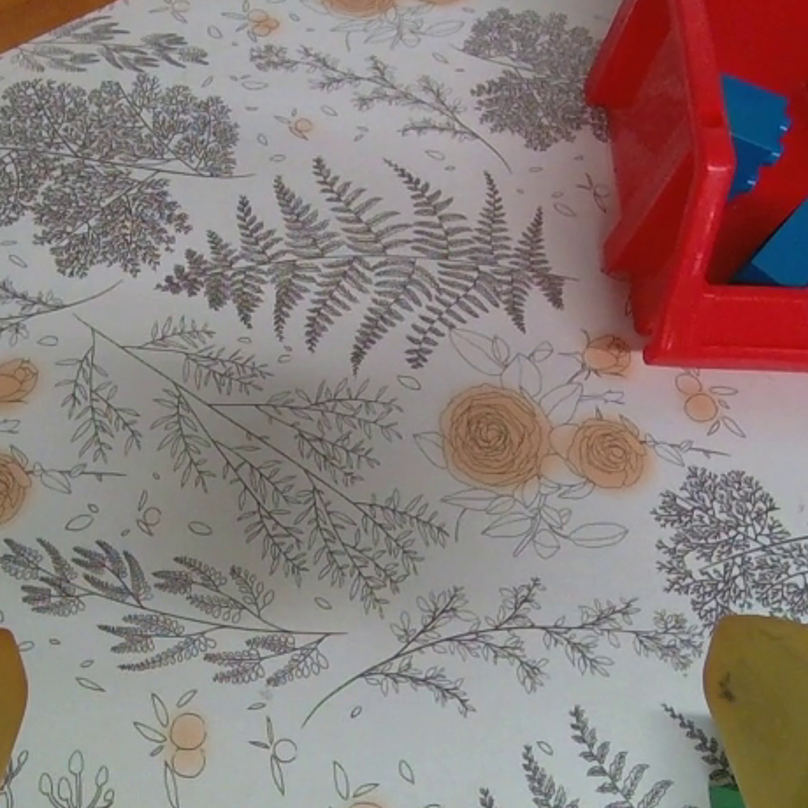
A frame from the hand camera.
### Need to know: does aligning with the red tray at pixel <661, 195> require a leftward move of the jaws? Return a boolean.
false

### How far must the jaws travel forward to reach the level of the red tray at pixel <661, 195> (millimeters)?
166 mm from the fingertips.

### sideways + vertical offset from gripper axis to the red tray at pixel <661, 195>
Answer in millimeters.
It's 102 mm to the right and 36 mm up.

